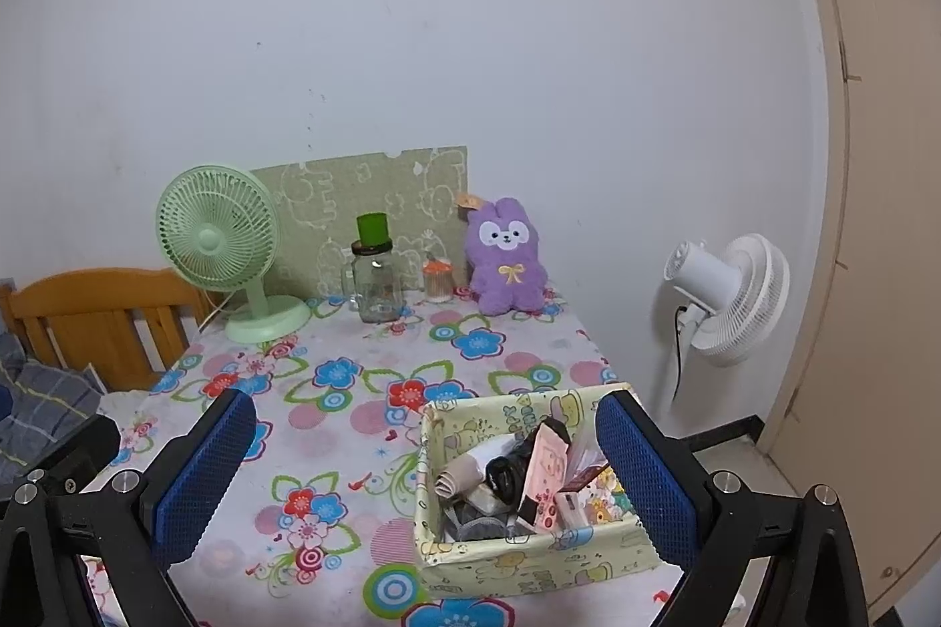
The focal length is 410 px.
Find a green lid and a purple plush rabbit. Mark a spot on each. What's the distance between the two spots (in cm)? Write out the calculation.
Green lid: at (370, 224), depth ~ 67.4 cm
Purple plush rabbit: at (500, 242), depth ~ 71.8 cm
Gap across the image ~ 22.5 cm
Depth gap = 71.8 - 67.4 = 4.4 cm
Distance = sqrt(gap across the image**2 + depth gap**2) = sqrt(22.5**2 + 4.4**2) = 22.9 cm
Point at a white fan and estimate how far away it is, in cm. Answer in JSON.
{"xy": [737, 292], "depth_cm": 64.0}
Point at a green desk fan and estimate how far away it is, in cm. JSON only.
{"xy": [218, 226], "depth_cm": 56.9}
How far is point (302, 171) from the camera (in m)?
0.768
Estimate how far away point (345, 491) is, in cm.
37.5
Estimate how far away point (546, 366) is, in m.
0.552
